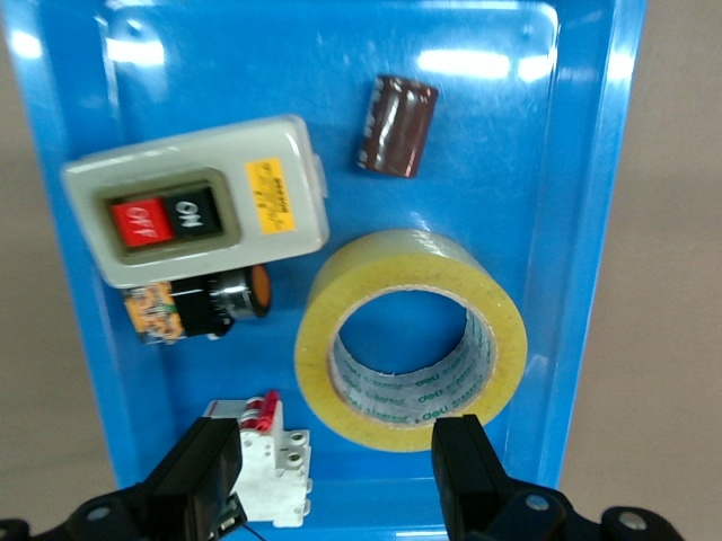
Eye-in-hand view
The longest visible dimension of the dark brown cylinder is 4 centimeters.
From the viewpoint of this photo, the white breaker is 25 centimeters away.
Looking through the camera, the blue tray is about 21 centimeters away.
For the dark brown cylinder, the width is 3 centimeters.
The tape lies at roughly 19 centimeters from the camera.
